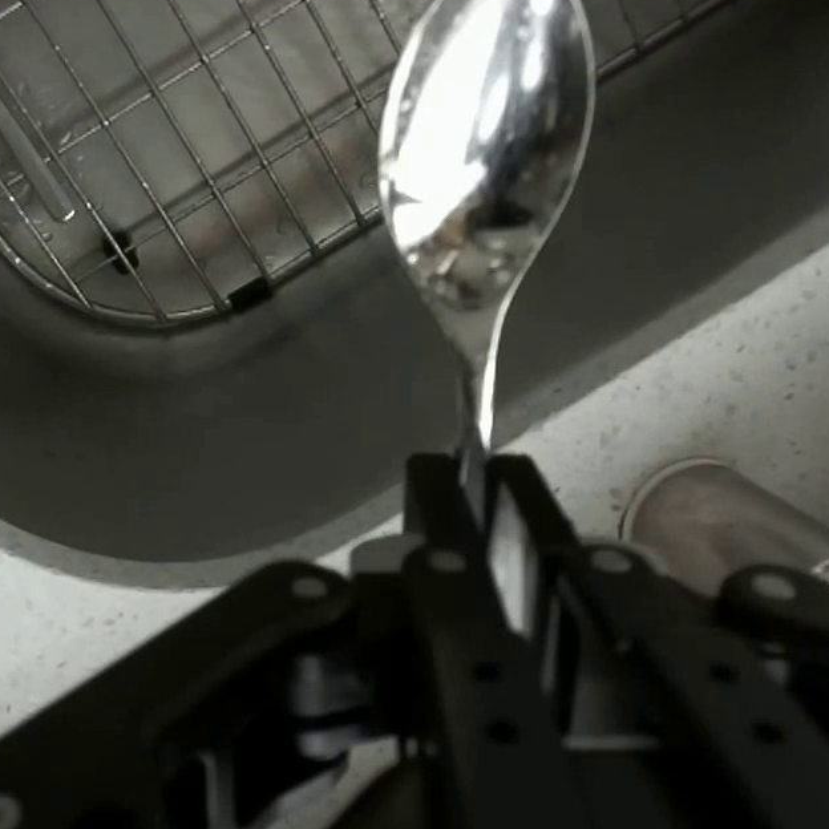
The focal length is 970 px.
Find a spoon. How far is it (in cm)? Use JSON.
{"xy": [493, 85], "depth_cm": 15.2}
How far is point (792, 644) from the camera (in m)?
0.113
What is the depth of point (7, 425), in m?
0.339
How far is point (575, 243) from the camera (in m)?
0.385
